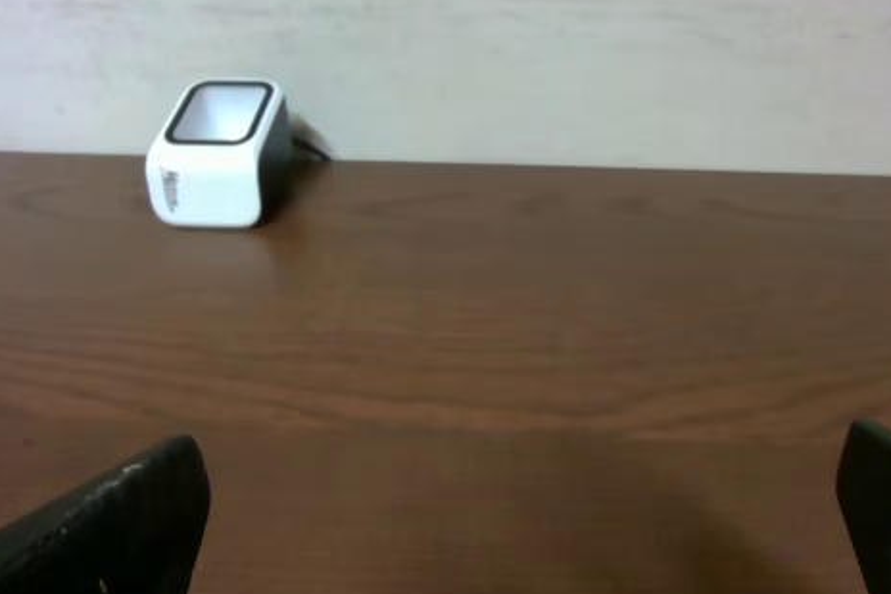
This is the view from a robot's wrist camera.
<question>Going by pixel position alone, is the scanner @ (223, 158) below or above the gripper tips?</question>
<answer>Above.</answer>
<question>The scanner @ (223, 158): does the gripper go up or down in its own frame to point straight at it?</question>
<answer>Down.</answer>
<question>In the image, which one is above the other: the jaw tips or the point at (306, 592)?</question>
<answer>The jaw tips.</answer>
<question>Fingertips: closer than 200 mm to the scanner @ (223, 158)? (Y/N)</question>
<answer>N.</answer>
